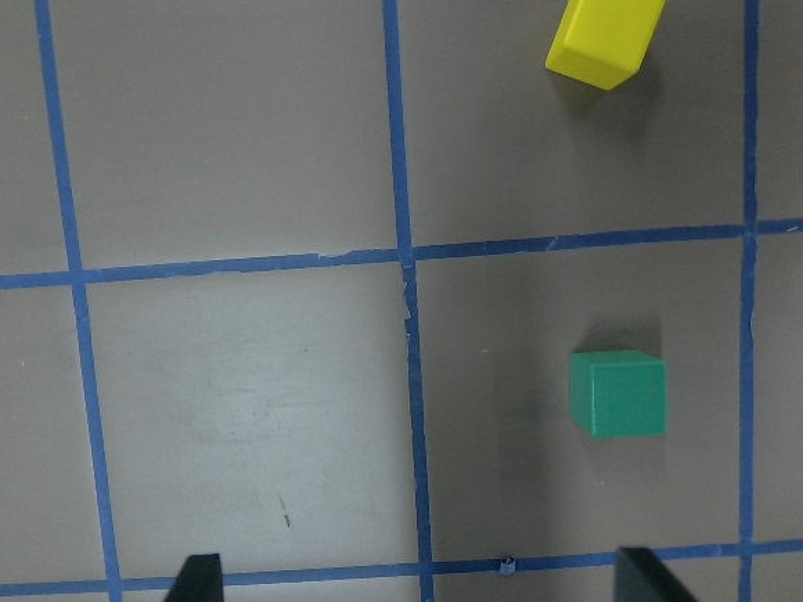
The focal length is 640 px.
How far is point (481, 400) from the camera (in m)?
0.47
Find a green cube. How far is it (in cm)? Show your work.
Position in the image: (616, 386)
Opposite edges: (571, 393), (665, 393)
Size in pixels = 665 - 571 = 94 px
True size ~ 6.1 cm
Distance from the camera = focal length * true size / size in pixels = 640 * 6.1 / 94 = 41.5 cm
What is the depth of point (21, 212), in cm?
45.8
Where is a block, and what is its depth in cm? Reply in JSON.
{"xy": [604, 35], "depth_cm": 38.8}
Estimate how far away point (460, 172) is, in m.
0.45
